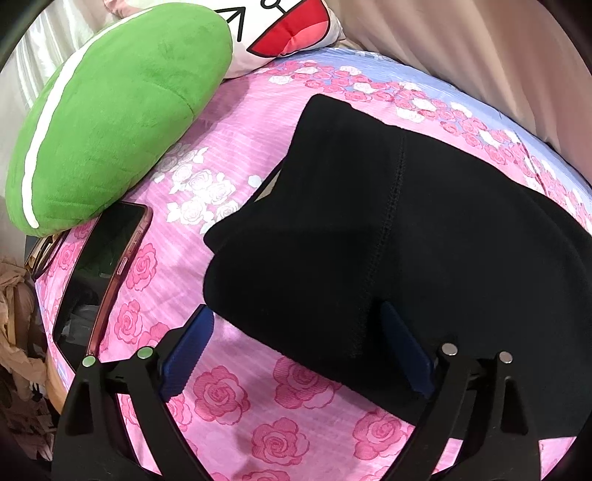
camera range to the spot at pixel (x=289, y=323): 105 millimetres
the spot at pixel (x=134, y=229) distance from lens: 144 millimetres
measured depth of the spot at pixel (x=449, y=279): 104 millimetres
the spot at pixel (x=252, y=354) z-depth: 109 millimetres
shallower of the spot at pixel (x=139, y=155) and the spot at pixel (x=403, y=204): The spot at pixel (x=403, y=204)
